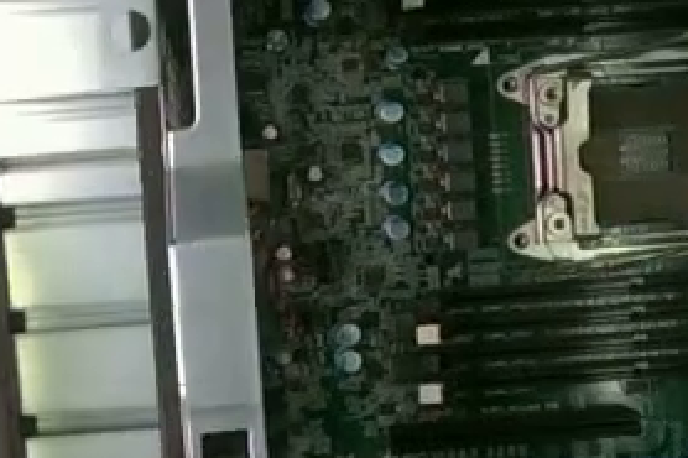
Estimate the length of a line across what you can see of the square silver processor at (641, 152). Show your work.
Actual span ~ 7.2 cm
Opposite edges: (635, 52), (648, 253)
Span in the image = sqrt((648 - 635)**2 + (253 - 52)**2) = 201 px
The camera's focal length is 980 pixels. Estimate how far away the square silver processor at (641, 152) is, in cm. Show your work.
Distance = focal length * actual span / span in the image = 980 * 7.2 / 201 = 35.1 cm
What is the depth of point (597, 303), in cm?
35.2
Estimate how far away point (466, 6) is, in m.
0.35
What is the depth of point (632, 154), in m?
0.35
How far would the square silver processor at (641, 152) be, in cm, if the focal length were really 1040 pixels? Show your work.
Distance = focal length * actual span / span in the image = 1040 * 7.2 / 201 = 37.3 cm
